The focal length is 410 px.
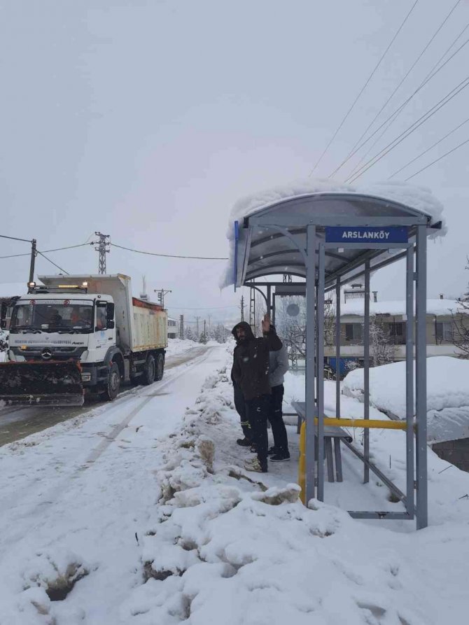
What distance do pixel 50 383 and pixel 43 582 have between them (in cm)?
669

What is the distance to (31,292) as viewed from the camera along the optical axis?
1008 cm

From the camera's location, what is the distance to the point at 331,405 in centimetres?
835

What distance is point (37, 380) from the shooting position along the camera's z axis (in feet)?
28.5

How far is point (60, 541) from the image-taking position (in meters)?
3.12

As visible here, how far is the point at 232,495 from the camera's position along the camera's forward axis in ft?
10.9

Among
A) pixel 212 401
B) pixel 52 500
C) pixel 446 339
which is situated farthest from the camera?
pixel 446 339

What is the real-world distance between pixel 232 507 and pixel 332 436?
5.15 ft

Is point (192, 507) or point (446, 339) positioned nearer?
point (192, 507)

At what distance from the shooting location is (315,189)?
3598 mm

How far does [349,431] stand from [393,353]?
2540 cm

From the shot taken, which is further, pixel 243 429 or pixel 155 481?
pixel 243 429

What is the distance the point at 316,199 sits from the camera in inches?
140

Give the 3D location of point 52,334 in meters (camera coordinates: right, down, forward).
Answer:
(-4.07, 0.49, 9.11)

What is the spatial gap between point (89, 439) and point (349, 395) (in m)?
6.21

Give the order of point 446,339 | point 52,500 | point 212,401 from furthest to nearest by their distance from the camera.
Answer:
point 446,339 > point 212,401 > point 52,500

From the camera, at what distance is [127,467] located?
495 cm

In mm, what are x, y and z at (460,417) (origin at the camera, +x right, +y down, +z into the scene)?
(3980, 1846, 7148)

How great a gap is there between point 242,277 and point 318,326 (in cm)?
224

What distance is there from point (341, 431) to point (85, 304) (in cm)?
684

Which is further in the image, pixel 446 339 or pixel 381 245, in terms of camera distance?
pixel 446 339

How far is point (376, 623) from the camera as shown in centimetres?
201

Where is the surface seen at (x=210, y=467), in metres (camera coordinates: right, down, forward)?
(-0.26, 1.68, 4.40)
